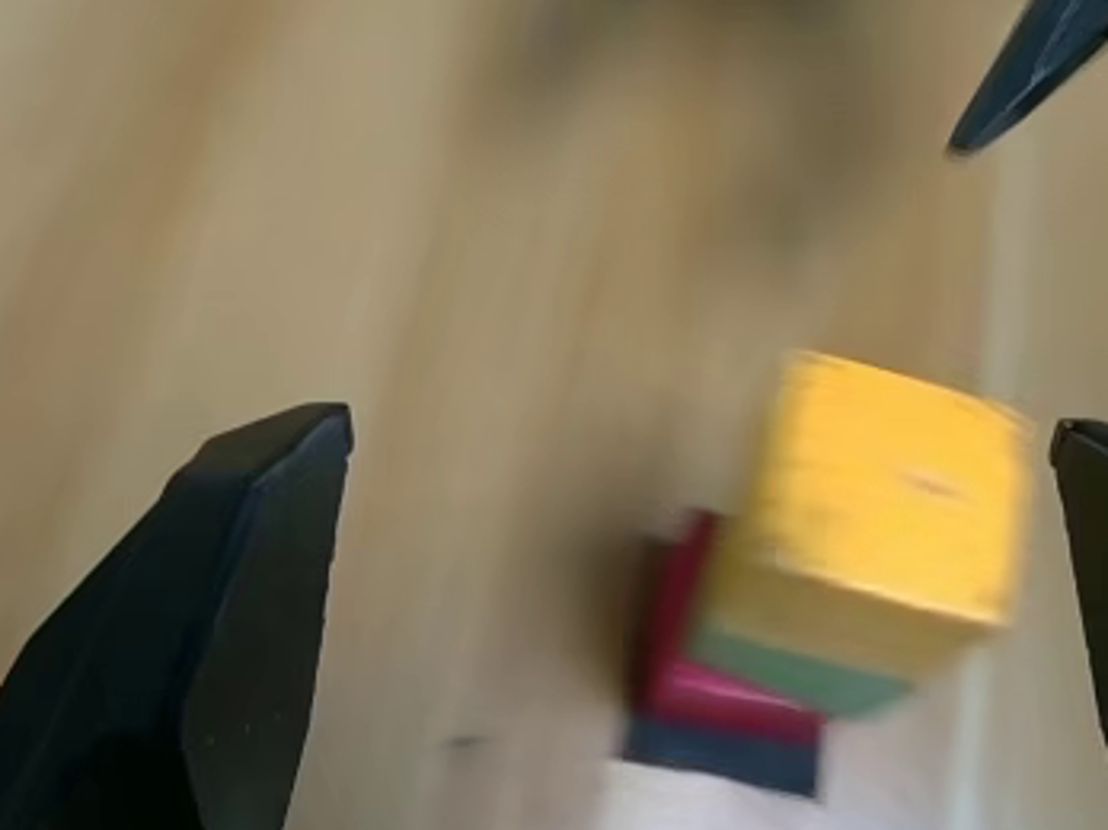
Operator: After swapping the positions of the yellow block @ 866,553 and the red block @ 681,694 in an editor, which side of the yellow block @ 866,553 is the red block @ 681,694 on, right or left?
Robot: Right.
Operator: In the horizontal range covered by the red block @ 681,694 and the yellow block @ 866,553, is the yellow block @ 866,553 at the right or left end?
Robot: Right.
